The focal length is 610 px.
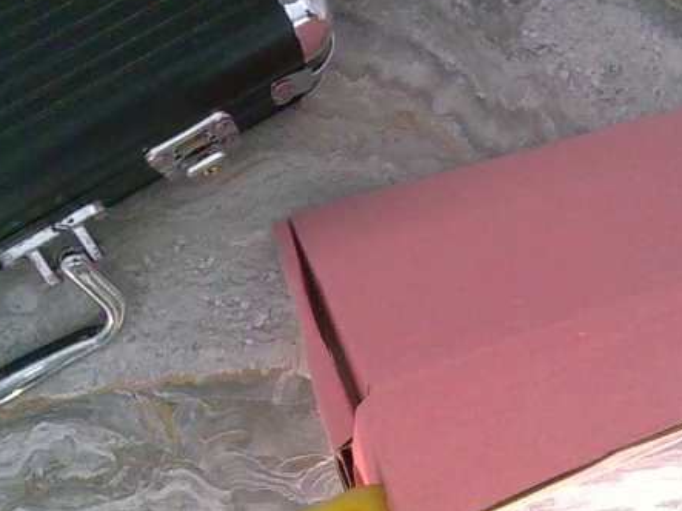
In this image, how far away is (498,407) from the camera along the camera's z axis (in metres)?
0.091

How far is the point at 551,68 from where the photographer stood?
0.766ft

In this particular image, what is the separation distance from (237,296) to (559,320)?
0.449 feet

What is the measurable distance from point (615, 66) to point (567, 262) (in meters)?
0.143

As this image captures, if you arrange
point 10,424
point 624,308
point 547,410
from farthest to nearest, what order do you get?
point 10,424
point 624,308
point 547,410

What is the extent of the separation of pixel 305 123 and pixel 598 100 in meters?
0.114

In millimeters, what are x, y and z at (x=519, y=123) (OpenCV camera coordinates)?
(69, -50, 232)

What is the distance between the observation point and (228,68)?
0.163 metres

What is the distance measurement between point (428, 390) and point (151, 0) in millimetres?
122

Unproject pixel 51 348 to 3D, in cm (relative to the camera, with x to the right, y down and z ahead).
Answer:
(-9.8, 3.2, 20.7)

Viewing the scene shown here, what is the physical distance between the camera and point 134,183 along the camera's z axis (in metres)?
0.191

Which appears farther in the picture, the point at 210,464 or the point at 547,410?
the point at 210,464

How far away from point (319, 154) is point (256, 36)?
0.070 meters

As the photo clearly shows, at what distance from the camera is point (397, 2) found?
230 mm

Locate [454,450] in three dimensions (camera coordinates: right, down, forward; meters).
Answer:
(0.016, 0.028, 0.084)

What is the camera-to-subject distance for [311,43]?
0.167 meters

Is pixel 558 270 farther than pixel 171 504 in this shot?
No

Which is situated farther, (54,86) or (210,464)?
(210,464)

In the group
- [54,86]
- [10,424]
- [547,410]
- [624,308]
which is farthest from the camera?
[10,424]

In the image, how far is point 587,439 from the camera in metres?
0.082

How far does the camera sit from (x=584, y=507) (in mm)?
228

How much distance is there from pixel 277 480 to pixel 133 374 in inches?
2.57

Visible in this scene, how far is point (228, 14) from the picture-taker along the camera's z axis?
0.523ft
